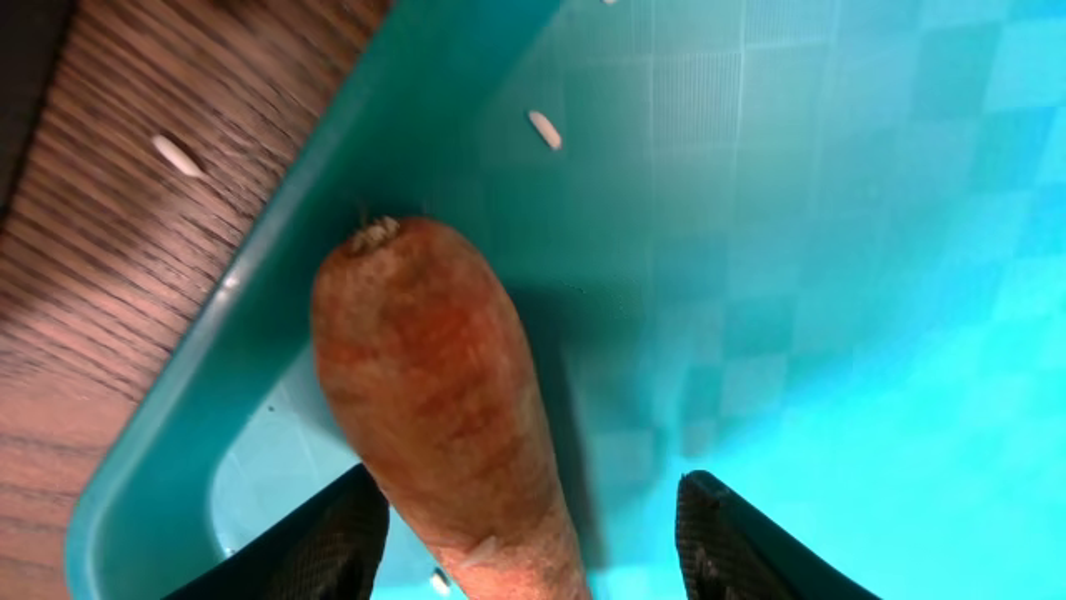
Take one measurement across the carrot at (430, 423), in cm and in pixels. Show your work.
True size ~ 2.4 cm
Opposite edges: (352, 446), (538, 393)
Size in pixels = sqrt((538 - 352)**2 + (446 - 393)**2) = 193 px
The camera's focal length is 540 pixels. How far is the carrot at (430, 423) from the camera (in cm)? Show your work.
Depth = focal length * true size / size in pixels = 540 * 2.4 / 193 = 6.7 cm
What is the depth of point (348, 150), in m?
0.073
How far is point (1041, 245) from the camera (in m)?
0.093
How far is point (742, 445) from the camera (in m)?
0.107
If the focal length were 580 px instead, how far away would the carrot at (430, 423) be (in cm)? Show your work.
Depth = focal length * true size / size in pixels = 580 * 2.4 / 193 = 7.2 cm
